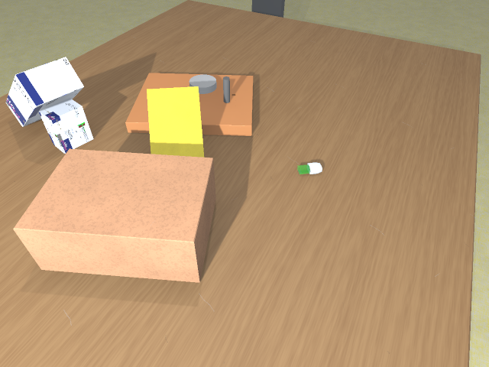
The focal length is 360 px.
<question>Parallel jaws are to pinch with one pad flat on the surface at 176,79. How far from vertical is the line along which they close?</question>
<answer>0°.</answer>
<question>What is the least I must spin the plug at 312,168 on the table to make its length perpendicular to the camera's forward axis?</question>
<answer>11°.</answer>
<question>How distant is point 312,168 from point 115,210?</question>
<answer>26.7 centimetres.</answer>
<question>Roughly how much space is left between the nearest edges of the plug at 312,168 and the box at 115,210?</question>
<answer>12.3 centimetres.</answer>
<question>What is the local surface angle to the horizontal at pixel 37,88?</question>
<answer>53°.</answer>
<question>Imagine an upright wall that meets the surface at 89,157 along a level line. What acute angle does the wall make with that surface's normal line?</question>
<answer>0°.</answer>
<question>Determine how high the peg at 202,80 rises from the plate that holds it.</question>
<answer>1.2 centimetres.</answer>
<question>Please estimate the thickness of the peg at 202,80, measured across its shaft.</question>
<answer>4.8 centimetres.</answer>
